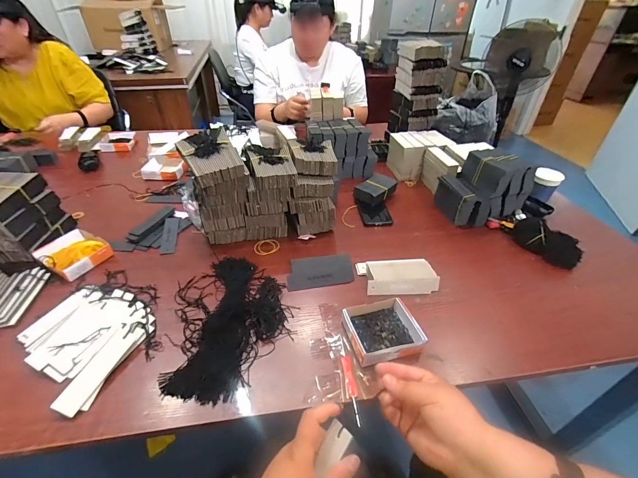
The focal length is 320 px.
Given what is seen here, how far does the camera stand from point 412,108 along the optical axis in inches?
39.81

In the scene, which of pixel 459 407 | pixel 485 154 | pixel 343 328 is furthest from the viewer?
pixel 485 154

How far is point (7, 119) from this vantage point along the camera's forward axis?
137.6cm

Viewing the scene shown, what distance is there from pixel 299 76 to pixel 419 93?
0.584 metres

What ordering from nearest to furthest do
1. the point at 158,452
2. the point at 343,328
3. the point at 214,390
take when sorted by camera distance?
the point at 214,390 → the point at 343,328 → the point at 158,452

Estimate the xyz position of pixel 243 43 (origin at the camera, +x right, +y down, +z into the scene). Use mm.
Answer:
(-494, -1277, 2057)

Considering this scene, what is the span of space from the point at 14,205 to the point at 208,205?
381mm

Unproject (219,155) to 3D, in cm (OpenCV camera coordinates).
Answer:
(-19.7, -16.5, 62.6)

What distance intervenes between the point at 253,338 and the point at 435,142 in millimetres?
832

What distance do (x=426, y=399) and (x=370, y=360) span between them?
167mm

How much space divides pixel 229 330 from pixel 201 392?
0.103m

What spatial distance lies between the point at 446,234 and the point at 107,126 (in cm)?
178.5

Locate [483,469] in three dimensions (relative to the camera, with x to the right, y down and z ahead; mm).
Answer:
(154, 216, 295)

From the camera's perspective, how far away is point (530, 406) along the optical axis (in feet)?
3.604

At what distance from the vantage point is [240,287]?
2.046ft

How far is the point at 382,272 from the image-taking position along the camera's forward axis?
0.631m

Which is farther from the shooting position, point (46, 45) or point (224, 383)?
point (46, 45)

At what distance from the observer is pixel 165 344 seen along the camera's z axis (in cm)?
52.7

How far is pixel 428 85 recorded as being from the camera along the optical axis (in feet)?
3.160

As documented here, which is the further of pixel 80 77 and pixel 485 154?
pixel 80 77

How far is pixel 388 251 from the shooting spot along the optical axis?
74.5cm

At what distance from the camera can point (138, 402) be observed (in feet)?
1.472

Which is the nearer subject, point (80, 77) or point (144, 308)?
point (144, 308)
